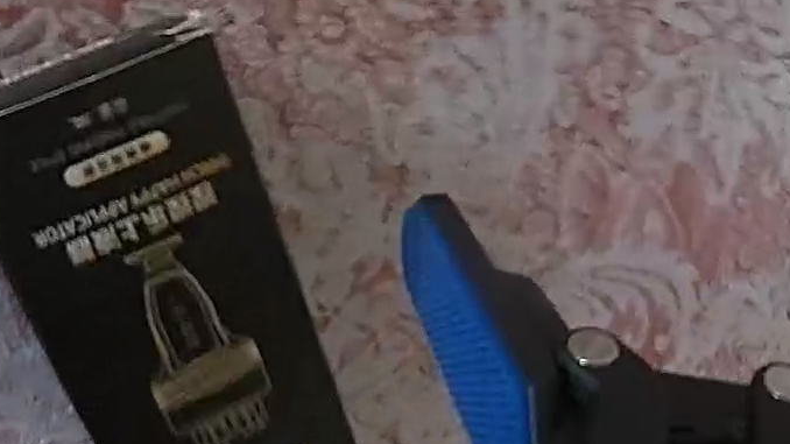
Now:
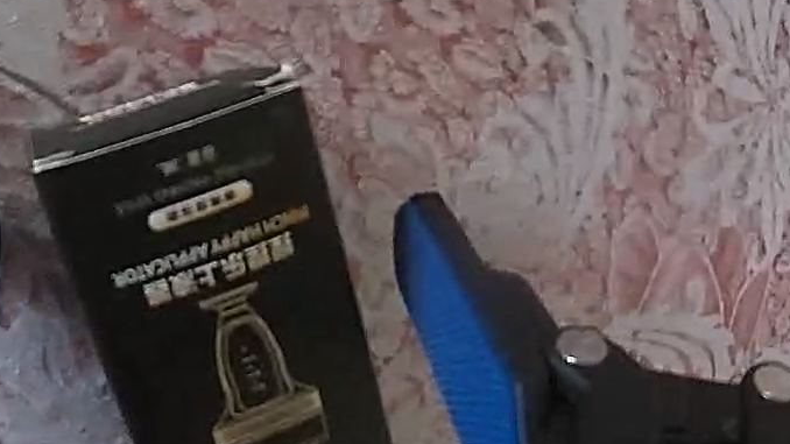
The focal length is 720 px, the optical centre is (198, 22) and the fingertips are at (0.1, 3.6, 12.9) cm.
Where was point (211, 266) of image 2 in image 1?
[132, 220]
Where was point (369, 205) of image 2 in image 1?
[305, 152]
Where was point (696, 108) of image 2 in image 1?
[640, 42]
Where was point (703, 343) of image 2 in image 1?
[665, 278]
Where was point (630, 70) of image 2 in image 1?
[569, 5]
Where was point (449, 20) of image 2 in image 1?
out of view
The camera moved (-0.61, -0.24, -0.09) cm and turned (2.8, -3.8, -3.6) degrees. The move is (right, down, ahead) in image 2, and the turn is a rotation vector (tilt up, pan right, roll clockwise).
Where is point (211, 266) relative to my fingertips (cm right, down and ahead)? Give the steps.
Match in image 1: (132, 220)
Lens distortion: small
Corrected for the turn = (132, 220) rotated by (-2.8, 3.8, 3.6) degrees = (166, 254)
Shift in x = 166 - 211 = -45 px
Pixels from centre = 166 - 198 = -32 px
Depth = (focal length × move right - pixels from centre × move ahead) / shift = (720 × (-0.61) - (-32) × (-0.09)) / (-45) = (-439.2 - 2.88) / (-45) = -442.08 / (-45) = 9.8 cm
Right of the camera ≈ 0.2 cm
Down from the camera ≈ 3.5 cm
From the fingertips = (right, down, depth) - fingertips = (0.2, 3.5, 9.8) - (0.1, 3.6, 12.9) = (0.1, -0.1, -3.1) cm
Between the fingers? maybe
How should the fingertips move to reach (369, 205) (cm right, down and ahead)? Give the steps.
Match in image 1: (305, 152)
Lens distortion: too large to triangulate
Depth ≈ 14.1 cm
Right of the camera ≈ 3.5 cm
Down from the camera ≈ 3.8 cm
From the fingertips = (right, down, depth) - fingertips = (3.5, 3.8, 14.1) - (0.1, 3.6, 12.9) = (3.4, 0.2, 1.2) cm
Between the fingers? maybe
